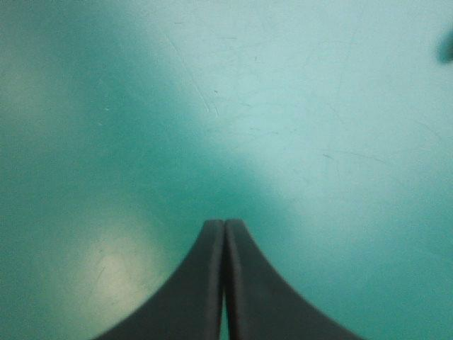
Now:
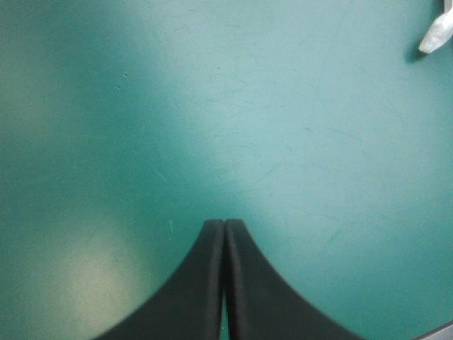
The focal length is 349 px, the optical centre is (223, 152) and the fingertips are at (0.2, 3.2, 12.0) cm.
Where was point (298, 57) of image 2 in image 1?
[309, 70]
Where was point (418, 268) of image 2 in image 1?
out of view
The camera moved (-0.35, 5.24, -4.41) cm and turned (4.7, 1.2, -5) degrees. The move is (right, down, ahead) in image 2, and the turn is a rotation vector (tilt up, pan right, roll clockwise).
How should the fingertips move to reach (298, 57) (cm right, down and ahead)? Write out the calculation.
Same point in image 1: (309, 70)
Lens distortion: small
With the camera's turn undone = (309, 70) rotated by (-4.7, -1.2, 5) degrees = (306, 107)
Disparity in y = 107 - 57 = 50 px
Pixels from centre = 107 - 152 = -45 px
Depth = (focal length × move down - pixels from centre × move ahead) / disparity = (349 × 5.24 - (-45) × (-4.41)) / 50 = (1828.76 - 198.45) / 50 = 1630.31 / 50 = 32.6 cm
Right of the camera = (x - centre x) × depth / focal length = (298 - 223) × 32.6 / 349 = 7.0 cm
Down from the camera = (y - centre y) × depth / focal length = (57 - 152) × 32.6 / 349 = -8.9 cm
From the fingertips = (right, down, depth) - fingertips = (7.0, -8.9, 32.6) - (0.2, 3.2, 12.0) = (6.8, -12.1, 20.6) cm
Between the fingers? no
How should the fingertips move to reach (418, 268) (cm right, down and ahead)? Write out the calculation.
Same point in image 1: out of view, so can't triangulate
Estimated depth ≈ 30.4 cm
Right of the camera ≈ 16.8 cm
Down from the camera ≈ 9.9 cm
From the fingertips = (right, down, depth) - fingertips = (16.8, 9.9, 30.4) - (0.2, 3.2, 12.0) = (16.6, 6.7, 18.4) cm
Between the fingers? no
